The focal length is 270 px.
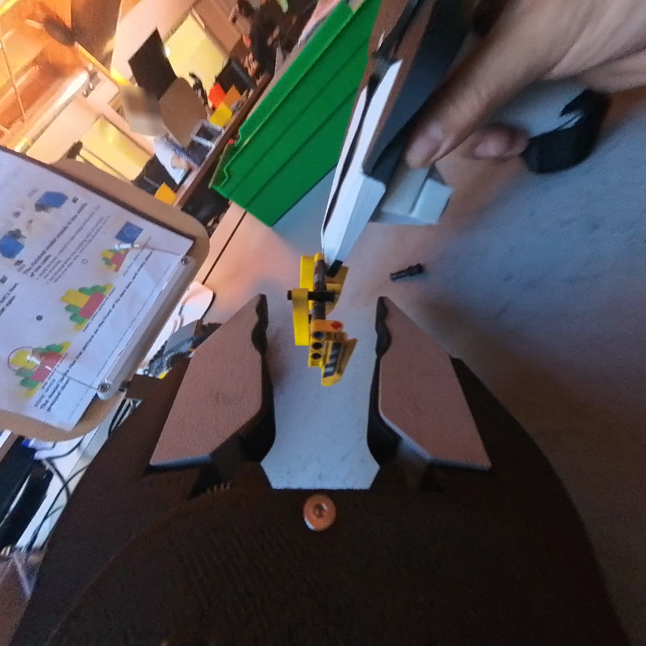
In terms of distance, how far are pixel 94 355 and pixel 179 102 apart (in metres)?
1.966

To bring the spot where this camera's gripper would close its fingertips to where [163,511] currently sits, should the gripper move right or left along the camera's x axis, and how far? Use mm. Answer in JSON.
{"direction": "left", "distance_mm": 31}

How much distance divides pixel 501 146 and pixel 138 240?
1.431 feet

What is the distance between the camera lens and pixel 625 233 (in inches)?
4.90

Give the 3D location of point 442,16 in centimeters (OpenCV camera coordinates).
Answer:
(4.0, -10.3, 9.1)

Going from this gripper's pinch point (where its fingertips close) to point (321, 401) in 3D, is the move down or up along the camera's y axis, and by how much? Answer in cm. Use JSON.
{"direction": "down", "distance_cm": 7.2}

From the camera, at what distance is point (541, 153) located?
0.154 meters

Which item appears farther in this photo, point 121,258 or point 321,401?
point 121,258

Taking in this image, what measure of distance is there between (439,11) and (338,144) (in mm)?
303

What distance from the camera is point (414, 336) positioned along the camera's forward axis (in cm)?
10.1

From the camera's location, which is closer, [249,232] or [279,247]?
[279,247]

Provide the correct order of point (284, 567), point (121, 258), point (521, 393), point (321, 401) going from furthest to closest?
1. point (121, 258)
2. point (321, 401)
3. point (521, 393)
4. point (284, 567)

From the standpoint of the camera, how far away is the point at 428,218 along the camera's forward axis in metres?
0.152

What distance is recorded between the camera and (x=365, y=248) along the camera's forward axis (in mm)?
249

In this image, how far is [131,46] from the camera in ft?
15.448

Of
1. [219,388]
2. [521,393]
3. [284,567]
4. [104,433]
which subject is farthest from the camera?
[104,433]

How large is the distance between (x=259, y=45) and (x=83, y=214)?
11.283ft

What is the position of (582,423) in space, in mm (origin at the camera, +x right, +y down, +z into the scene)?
(100, 39, 105)

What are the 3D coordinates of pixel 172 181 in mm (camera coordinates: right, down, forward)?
(-1360, -1284, 2454)

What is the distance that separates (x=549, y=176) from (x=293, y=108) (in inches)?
11.34

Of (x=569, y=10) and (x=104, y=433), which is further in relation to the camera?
(x=104, y=433)

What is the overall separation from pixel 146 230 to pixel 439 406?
45.9cm

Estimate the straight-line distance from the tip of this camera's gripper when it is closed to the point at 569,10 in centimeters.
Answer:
13.6

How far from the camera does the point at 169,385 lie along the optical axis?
8.1 centimetres

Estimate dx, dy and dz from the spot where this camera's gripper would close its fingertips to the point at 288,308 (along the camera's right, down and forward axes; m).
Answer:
(-0.036, -0.001, 0.135)

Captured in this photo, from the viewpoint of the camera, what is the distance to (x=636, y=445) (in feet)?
0.307

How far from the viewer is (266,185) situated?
0.385m
